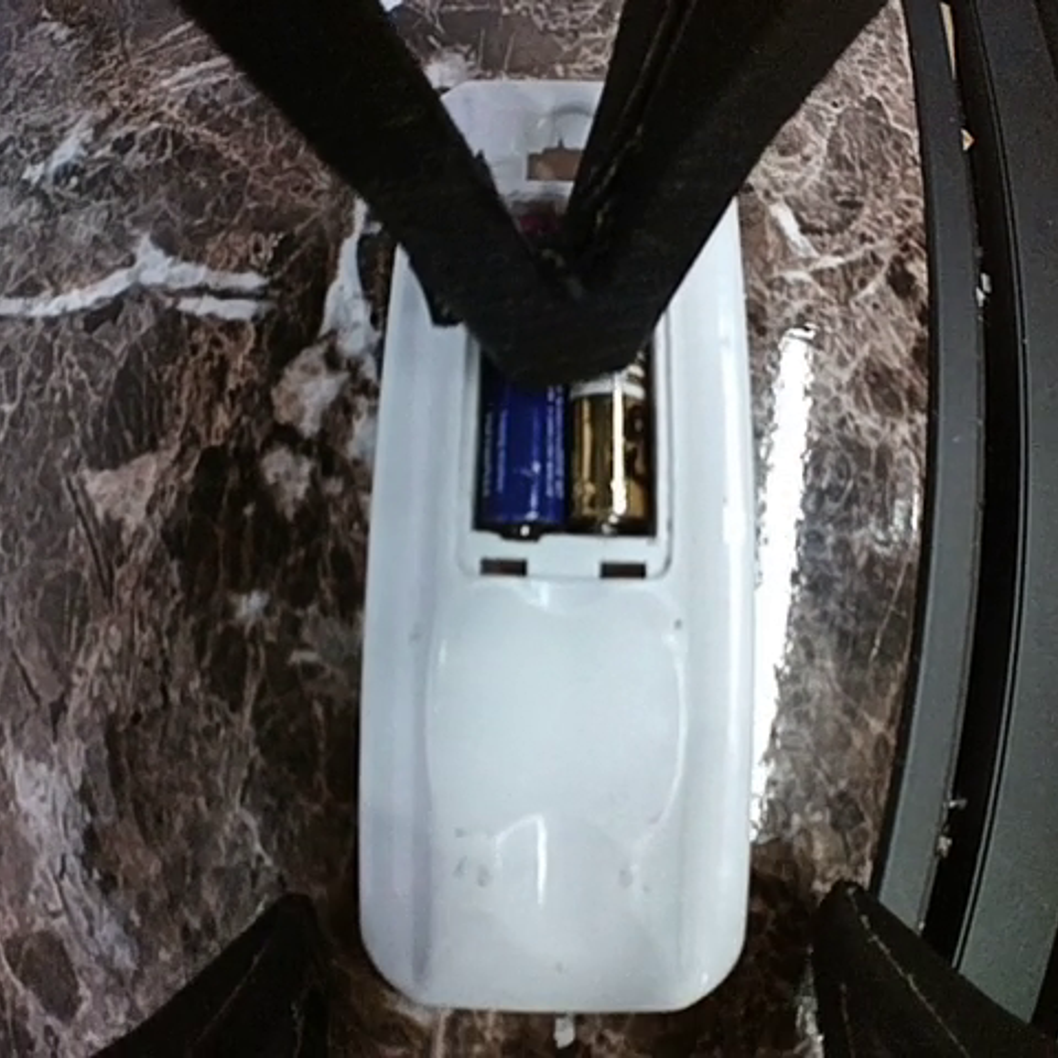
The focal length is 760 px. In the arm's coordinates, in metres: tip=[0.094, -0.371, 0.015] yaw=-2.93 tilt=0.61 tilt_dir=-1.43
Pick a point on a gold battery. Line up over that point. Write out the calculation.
Gold battery: pixel (609, 408)
Where the gripper would land: (572, 932)
Gap right in the picture ≈ 0.005 m
Gap up in the picture ≈ 0.066 m
Picture right, in the arm's axes = (cos(yaw), sin(yaw)) = (cos(-2.93), sin(-2.93)) = (-0.978, -0.210)
Picture up, in the arm's axes = (-sin(yaw), cos(yaw)) = (0.210, -0.978)
Move = gap right * picture right + gap up * picture up = 0.005 * (-0.978, -0.210) + 0.066 * (0.210, -0.978) = (0.009, -0.066) m
Target = tip + move = (0.094, -0.371) + (0.009, -0.066) = (0.103, -0.437) m
Distance to move = sqrt(0.009^2 + (-0.066)^2) = 0.067 m
Lined up already (within 0.02 m)? 0.067 >= 0.02, so no
